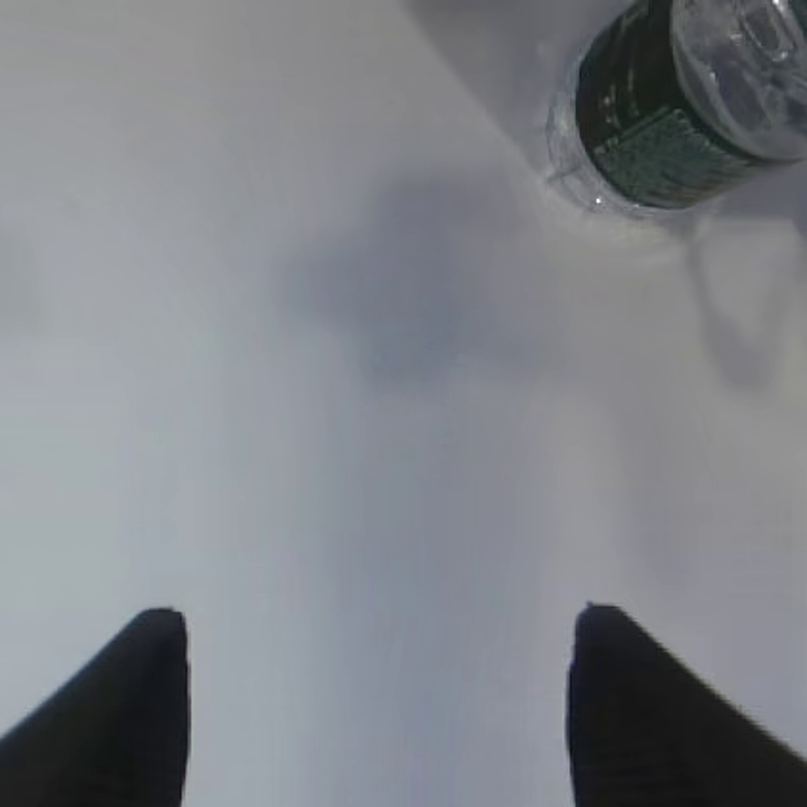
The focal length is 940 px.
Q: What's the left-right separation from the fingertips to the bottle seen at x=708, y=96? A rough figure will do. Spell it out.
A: right: eight centimetres
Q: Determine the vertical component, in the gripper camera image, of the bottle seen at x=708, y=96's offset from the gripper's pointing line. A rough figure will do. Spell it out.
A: up: seven centimetres
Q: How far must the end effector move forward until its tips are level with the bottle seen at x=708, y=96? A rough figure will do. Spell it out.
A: fifteen centimetres
